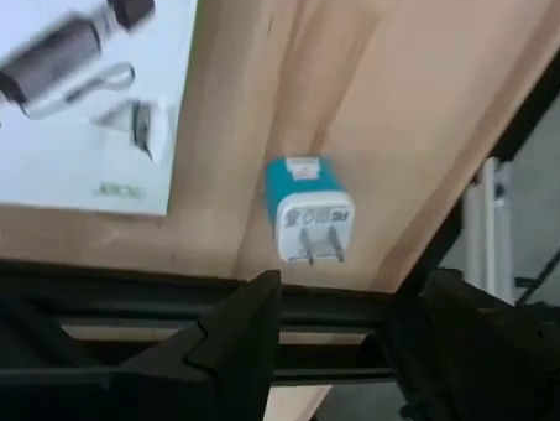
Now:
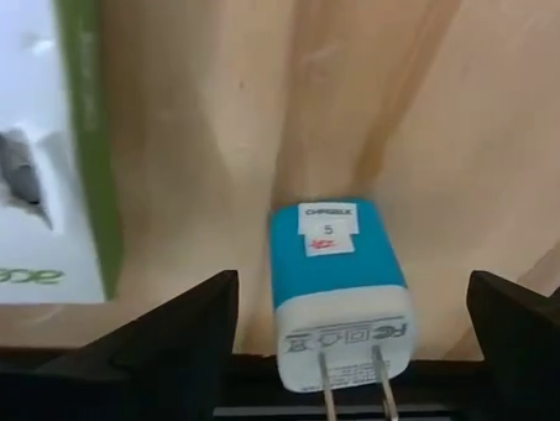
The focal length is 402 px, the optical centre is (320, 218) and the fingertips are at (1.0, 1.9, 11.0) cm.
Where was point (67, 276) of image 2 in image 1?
[148, 194]
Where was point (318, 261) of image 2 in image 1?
[300, 182]
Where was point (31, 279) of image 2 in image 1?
[128, 194]
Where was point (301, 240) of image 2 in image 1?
[289, 173]
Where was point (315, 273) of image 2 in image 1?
[298, 186]
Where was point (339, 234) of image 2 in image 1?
[310, 171]
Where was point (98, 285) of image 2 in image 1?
[166, 200]
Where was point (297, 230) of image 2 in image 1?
[286, 169]
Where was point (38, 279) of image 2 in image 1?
[132, 194]
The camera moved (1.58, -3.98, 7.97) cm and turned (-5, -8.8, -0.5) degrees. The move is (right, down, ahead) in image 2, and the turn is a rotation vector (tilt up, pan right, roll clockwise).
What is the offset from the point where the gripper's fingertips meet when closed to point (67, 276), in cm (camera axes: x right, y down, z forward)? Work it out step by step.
Same point in image 1: (148, 194)
Lens distortion: small
With the camera's turn undone = (148, 194) rotated by (5, 8.8, 0.5) degrees = (216, 159)
Disparity in x = 216 - 67 = 149 px
Pixels from centre = 216 - 320 = -104 px
Depth = (focal length · move right - pixels from centre · move ahead) / disparity = (402 · 1.58 - (-104) · 7.97) / 149 = (635.16 - (-828.88)) / 149 = 1464.04 / 149 = 9.8 cm
Right of the camera = (x - centre x) · depth / focal length = (67 - 320) · 9.8 / 402 = -6.2 cm
Down from the camera = (y - centre y) · depth / focal length = (276 - 218) · 9.8 / 402 = 1.4 cm
Offset = (right, down, depth) - fingertips = (-6.2, 1.4, 9.8) - (1.0, 1.9, 11.0) = (-7.2, -0.5, -1.2) cm
Between the fingers? no
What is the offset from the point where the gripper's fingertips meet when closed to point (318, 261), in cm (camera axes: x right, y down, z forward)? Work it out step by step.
Same point in image 1: (300, 182)
Lens distortion: small
With the camera's turn undone = (300, 182) rotated by (5, 8.8, 0.5) degrees = (363, 146)
Disparity in y = 146 - 261 = -115 px
Pixels from centre = 146 - 218 = -72 px
Depth = (focal length · move down - pixels from centre · move ahead) / disparity = (402 · (-3.98) - (-72) · 7.97) / (-115) = (-1599.96 - (-573.84)) / (-115) = -1026.12 / (-115) = 8.9 cm
Right of the camera = (x - centre x) · depth / focal length = (318 - 320) · 8.9 / 402 = 0.0 cm
Down from the camera = (y - centre y) · depth / focal length = (261 - 218) · 8.9 / 402 = 1.0 cm
Offset = (right, down, depth) - fingertips = (0.0, 1.0, 8.9) - (1.0, 1.9, 11.0) = (-1.0, -0.9, -2.1) cm
Between the fingers? maybe
